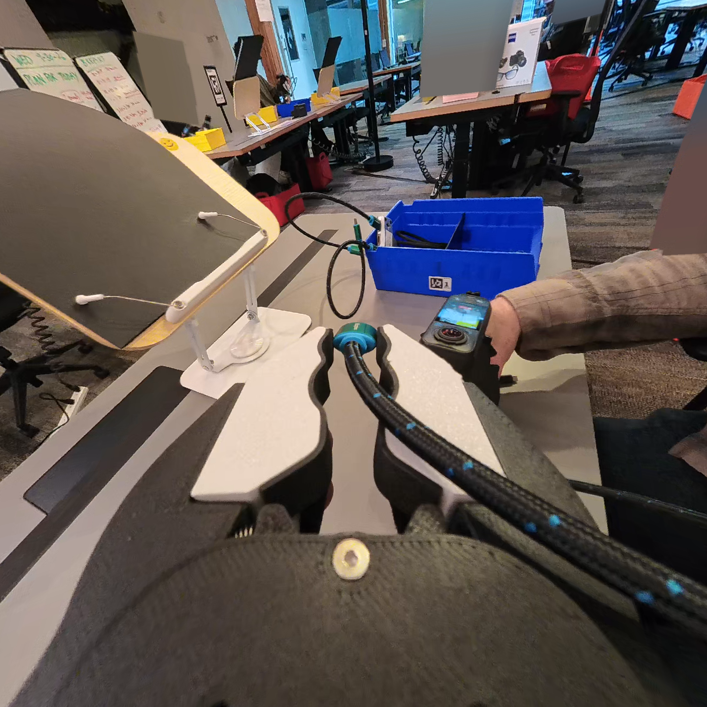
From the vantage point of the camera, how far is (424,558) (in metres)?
0.049

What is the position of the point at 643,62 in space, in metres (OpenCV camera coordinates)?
(4.074, -4.089, 4.162)

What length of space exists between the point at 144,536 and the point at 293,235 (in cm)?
94.0

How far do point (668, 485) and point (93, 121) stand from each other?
86.5cm

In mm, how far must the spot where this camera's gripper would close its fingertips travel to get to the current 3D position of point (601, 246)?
2262

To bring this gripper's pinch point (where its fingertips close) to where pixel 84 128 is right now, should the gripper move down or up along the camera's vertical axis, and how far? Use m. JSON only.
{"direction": "up", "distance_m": 0.307}

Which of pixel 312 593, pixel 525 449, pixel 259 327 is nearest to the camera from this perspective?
pixel 312 593

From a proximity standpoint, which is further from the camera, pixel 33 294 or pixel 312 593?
pixel 33 294

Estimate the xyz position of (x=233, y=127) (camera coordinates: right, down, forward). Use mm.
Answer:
(-1366, -2567, 3370)

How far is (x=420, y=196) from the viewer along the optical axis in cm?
277.4

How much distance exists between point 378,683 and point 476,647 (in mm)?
14

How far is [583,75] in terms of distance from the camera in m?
1.743

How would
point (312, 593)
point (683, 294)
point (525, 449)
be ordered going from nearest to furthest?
point (312, 593)
point (525, 449)
point (683, 294)

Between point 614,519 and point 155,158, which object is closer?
point 614,519

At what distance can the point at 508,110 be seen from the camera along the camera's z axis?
144.6 centimetres

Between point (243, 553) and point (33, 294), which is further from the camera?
point (33, 294)

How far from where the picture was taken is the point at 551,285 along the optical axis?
0.332 metres

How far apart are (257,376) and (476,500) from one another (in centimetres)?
7.0

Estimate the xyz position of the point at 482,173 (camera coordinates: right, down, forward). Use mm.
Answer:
(1138, -1590, 2622)

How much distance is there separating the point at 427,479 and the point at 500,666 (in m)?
0.030

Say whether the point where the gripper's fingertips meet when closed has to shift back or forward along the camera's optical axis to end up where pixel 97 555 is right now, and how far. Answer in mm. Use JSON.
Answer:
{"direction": "back", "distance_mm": 89}

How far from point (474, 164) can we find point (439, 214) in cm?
248.8

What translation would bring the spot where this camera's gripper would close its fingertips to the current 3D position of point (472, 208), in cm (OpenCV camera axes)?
(24.3, -28.6, 46.5)

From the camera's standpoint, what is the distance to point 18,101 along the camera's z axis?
16.49 inches

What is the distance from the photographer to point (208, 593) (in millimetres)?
45

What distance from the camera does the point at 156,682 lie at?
38 mm

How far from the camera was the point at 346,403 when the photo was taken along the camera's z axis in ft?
1.414
